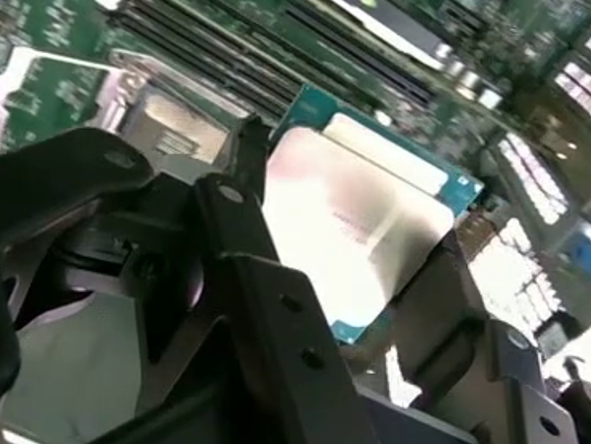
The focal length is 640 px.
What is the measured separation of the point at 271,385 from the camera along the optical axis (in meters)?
0.074

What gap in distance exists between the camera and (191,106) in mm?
338

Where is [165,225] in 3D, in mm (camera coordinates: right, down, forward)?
(-22, 1, 108)

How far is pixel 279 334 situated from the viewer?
0.266ft

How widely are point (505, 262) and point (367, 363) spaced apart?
109mm

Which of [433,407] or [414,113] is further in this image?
[414,113]

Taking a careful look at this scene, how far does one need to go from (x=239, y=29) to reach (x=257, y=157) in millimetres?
196

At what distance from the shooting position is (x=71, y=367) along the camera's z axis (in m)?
0.309

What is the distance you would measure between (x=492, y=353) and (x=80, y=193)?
0.076m

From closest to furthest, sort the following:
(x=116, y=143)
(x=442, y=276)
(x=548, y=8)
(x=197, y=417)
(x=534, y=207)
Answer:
(x=197, y=417) < (x=116, y=143) < (x=442, y=276) < (x=534, y=207) < (x=548, y=8)

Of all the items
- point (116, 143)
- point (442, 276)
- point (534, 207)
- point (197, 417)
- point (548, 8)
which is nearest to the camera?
point (197, 417)

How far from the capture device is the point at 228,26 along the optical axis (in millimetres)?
318

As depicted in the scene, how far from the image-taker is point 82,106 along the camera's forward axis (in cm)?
34.1

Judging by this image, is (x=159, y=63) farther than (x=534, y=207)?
Yes

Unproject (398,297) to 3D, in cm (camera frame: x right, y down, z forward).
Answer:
(2.5, 1.8, 15.3)

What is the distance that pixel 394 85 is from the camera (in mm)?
327

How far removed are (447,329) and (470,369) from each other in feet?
0.046

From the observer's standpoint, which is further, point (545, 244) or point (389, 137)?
point (545, 244)

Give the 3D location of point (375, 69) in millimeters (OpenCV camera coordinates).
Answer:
(40, -77, 326)

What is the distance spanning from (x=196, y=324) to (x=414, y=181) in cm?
7.6

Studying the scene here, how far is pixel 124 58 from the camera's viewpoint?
0.327 metres

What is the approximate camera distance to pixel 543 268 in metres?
0.283

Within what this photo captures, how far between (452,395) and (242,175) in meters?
0.060
